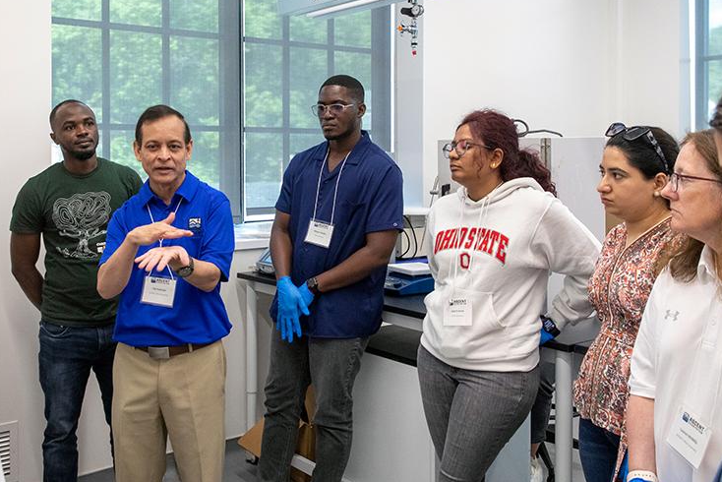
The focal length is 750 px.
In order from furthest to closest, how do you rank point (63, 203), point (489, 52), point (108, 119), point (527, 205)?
point (489, 52) > point (108, 119) > point (63, 203) > point (527, 205)

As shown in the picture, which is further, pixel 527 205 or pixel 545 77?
pixel 545 77

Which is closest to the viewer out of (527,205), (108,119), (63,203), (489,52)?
(527,205)

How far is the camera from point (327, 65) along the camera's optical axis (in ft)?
13.7

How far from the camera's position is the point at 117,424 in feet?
7.19

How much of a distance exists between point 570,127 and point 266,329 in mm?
2732

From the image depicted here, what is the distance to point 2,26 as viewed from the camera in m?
2.81

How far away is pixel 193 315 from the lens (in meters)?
2.17

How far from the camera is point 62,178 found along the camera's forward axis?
8.81 ft

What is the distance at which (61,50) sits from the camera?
3.28 meters

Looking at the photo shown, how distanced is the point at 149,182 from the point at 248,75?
1.78 meters

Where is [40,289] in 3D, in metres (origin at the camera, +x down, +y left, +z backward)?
(0.18, 1.21, -2.76)

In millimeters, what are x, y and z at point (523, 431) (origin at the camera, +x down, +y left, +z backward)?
(682, -582, -2766)

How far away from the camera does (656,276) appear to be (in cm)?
171

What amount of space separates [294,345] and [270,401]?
237 millimetres

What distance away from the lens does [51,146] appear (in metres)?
2.95

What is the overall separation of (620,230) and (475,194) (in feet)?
1.38

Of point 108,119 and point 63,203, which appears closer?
point 63,203

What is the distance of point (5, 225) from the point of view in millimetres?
2859

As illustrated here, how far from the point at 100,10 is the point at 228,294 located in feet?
4.79

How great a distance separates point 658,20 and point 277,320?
3.71m

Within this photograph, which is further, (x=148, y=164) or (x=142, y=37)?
(x=142, y=37)

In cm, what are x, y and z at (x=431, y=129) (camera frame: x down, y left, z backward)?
(-65, -40, -432)
